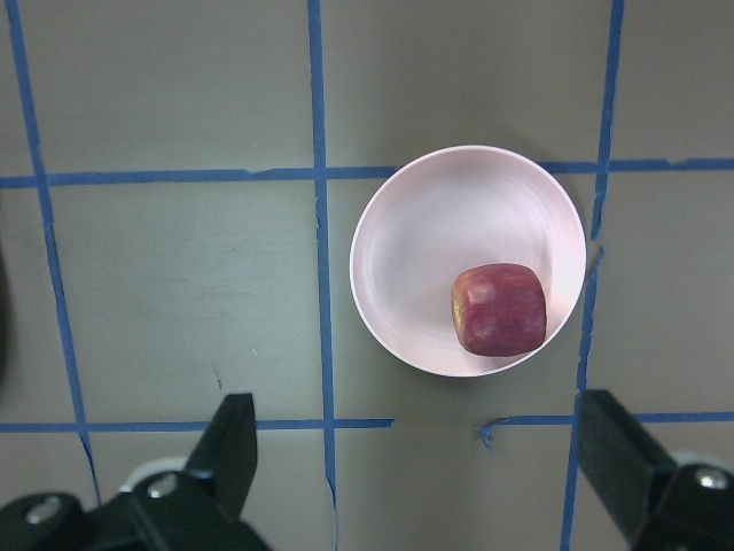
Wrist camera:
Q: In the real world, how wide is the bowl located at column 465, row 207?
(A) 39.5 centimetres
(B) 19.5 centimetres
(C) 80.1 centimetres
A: B
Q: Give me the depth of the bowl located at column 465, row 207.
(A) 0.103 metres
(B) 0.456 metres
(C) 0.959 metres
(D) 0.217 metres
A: B
